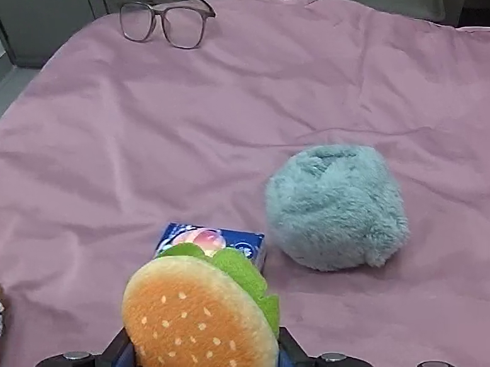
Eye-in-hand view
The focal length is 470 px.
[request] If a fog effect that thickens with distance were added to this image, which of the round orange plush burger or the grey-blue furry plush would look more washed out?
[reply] The grey-blue furry plush
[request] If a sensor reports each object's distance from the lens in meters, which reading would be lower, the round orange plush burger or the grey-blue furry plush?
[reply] The round orange plush burger
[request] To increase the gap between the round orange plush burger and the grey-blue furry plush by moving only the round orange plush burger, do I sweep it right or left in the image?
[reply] Left
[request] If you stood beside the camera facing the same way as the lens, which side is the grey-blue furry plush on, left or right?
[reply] Right
